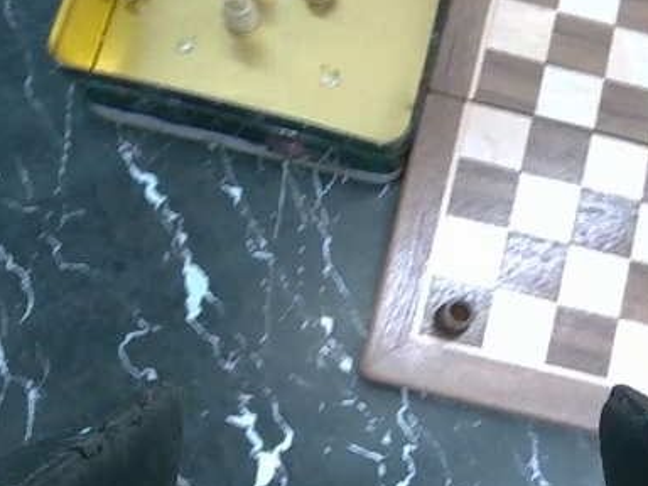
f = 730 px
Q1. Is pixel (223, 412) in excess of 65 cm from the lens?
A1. No.

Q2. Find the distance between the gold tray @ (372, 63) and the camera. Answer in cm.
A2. 39.4

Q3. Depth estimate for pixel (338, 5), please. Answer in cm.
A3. 40.4

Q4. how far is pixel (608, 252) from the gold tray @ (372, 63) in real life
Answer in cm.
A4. 15.7

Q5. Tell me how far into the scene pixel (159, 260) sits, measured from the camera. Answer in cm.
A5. 37.9

